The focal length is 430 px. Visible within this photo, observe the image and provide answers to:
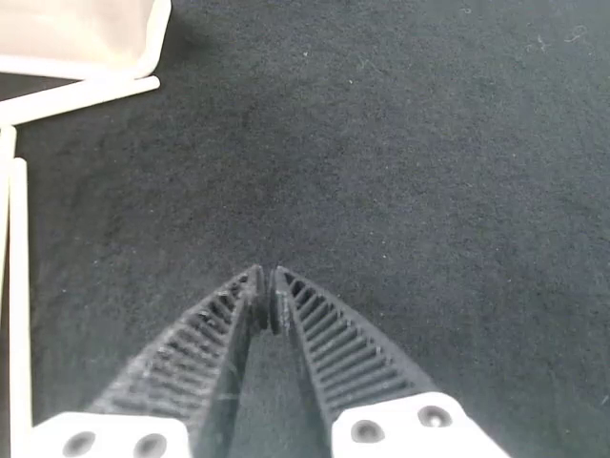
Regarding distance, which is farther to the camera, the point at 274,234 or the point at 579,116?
the point at 579,116

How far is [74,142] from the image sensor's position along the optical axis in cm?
19.5

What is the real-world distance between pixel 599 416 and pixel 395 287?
0.298 ft

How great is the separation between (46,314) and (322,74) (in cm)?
16.8

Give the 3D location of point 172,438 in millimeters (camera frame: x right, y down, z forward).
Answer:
(-22, 37, 74)

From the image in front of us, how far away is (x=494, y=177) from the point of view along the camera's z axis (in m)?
0.211

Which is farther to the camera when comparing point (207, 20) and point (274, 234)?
point (207, 20)

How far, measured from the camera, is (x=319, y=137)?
211 mm

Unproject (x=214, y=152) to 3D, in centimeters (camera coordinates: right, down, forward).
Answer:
(-3.9, -3.3, 20.1)

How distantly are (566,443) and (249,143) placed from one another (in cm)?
17.8

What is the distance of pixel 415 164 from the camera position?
21.0 centimetres

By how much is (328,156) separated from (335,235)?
41 mm

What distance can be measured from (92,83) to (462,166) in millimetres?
183

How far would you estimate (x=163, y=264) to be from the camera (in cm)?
17.6

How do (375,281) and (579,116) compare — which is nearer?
(375,281)

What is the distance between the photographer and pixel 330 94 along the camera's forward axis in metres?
0.223

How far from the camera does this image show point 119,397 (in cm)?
8.8

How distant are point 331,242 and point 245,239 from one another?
0.037m

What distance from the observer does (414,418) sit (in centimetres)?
7.9

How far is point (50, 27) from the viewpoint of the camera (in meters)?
0.209

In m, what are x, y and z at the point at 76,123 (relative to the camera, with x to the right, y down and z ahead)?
(-0.102, -0.046, 0.200)
